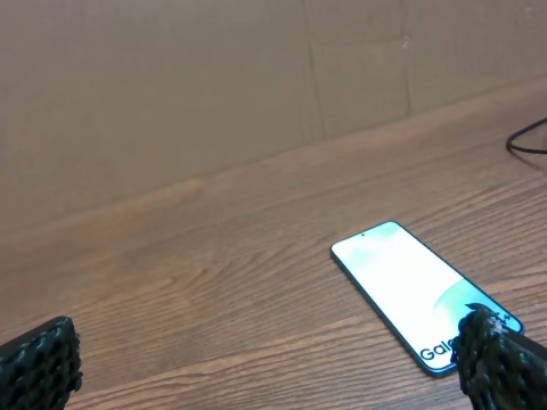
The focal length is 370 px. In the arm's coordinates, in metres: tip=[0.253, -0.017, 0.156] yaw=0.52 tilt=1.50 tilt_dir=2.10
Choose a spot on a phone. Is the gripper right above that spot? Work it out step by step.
Phone: at (419, 294)
Spot straight below the gripper: below the picture
Gap right in the picture ≈ 0.097 m
Gap up in the picture ≈ 0.155 m
Picture right, in the arm's axes = (cos(yaw), sin(yaw)) = (cos(0.52), sin(0.52)) = (0.868, 0.497)
Picture up, in the arm's axes = (-sin(yaw), cos(yaw)) = (-0.497, 0.868)
Move = gap right * picture right + gap up * picture up = 0.097 * (0.868, 0.497) + 0.155 * (-0.497, 0.868) = (0.007, 0.183) m
New position = tip + move = (0.253, -0.017) + (0.007, 0.183) = (0.260, 0.166) m
Length of the move = sqrt(0.007^2 + 0.183^2) = 0.183 m
Lined up (within 0.02 m)? 0.183 >= 0.02, so no
